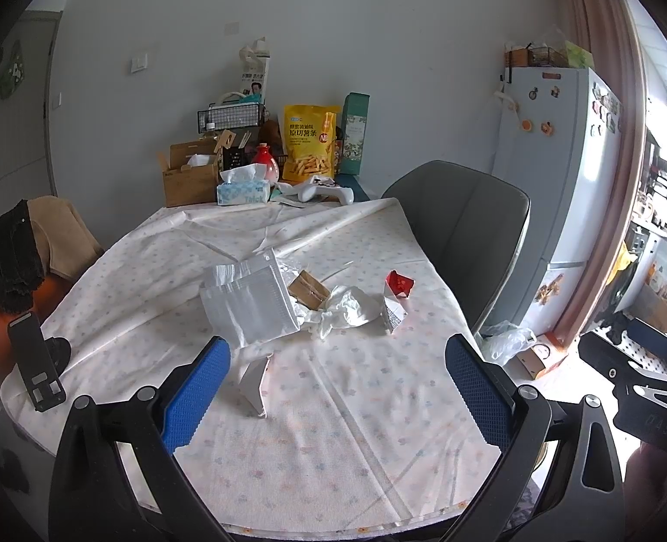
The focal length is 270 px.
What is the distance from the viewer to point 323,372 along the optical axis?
276 mm

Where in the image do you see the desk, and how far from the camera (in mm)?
(336, 441), 208 mm

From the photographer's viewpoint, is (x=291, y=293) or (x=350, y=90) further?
(x=350, y=90)

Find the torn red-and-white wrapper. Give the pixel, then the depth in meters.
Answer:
[393, 301], 0.342 meters

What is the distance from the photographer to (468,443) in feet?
0.647

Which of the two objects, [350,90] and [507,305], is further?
[507,305]

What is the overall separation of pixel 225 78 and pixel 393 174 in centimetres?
89.0

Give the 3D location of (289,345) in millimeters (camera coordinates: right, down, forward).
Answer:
(-52, 88, 304)

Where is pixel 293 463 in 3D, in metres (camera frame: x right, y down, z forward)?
(-0.035, 0.167, 0.185)

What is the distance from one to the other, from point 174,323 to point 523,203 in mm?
722

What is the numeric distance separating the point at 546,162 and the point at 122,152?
6.546 feet

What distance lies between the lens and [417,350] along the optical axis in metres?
0.306

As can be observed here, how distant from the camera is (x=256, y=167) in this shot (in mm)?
670

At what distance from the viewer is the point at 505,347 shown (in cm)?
94.0

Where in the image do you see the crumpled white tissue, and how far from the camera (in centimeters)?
(349, 310), 31.7 centimeters

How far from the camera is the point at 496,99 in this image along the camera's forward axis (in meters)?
0.938

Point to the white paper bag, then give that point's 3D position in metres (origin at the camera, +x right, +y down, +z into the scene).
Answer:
(250, 302), at (-0.086, 0.032, 0.265)

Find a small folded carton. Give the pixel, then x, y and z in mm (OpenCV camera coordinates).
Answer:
(254, 382), at (-76, 108, 235)

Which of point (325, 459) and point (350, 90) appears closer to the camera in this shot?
point (325, 459)

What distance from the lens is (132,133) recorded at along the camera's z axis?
902 mm

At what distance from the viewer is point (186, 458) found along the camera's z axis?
169 mm

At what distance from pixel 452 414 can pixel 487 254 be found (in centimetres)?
43.1
